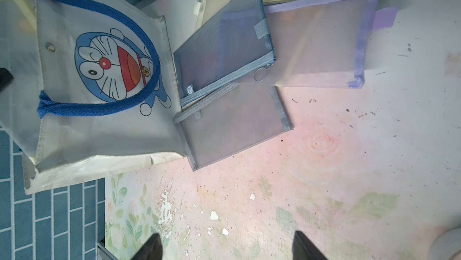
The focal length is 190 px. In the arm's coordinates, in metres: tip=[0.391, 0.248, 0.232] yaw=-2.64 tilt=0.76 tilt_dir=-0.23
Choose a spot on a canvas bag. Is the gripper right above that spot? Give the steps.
Canvas bag: pixel (109, 72)
Where the gripper would land: (310, 172)
Error right in the picture: about -0.271 m
Error up in the picture: about 0.143 m
Picture right, in the arm's axes = (cos(yaw), sin(yaw)) = (cos(-2.64), sin(-2.64)) = (-0.877, -0.481)
Picture up, in the arm's axes = (-sin(yaw), cos(yaw)) = (0.481, -0.877)
Move = error right * picture right + error up * picture up = -0.271 * (-0.877, -0.481) + 0.143 * (0.481, -0.877) = (0.306, 0.005) m
Target = tip + move = (0.391, 0.248) + (0.306, 0.005) = (0.697, 0.253) m
Distance to move = sqrt(0.306^2 + 0.005^2) = 0.306 m
Lined up (within 0.02 m)? 0.306 >= 0.02, so no
